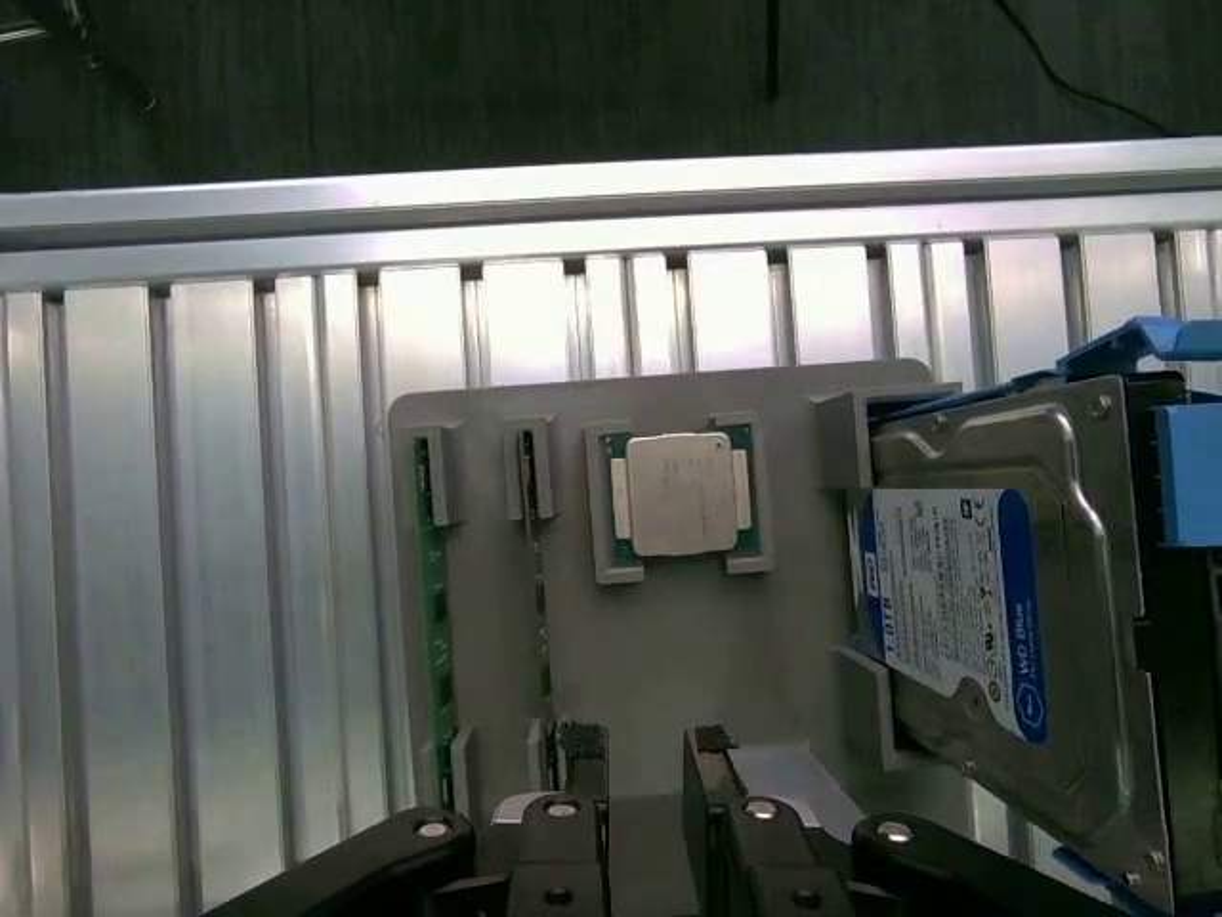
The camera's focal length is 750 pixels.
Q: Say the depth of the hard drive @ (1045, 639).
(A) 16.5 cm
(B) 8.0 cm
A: A
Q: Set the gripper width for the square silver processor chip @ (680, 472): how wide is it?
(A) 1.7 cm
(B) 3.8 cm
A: B
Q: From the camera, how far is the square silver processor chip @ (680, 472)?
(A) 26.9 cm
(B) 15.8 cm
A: A
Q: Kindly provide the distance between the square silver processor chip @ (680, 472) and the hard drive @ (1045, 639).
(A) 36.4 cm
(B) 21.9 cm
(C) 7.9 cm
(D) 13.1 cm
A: D
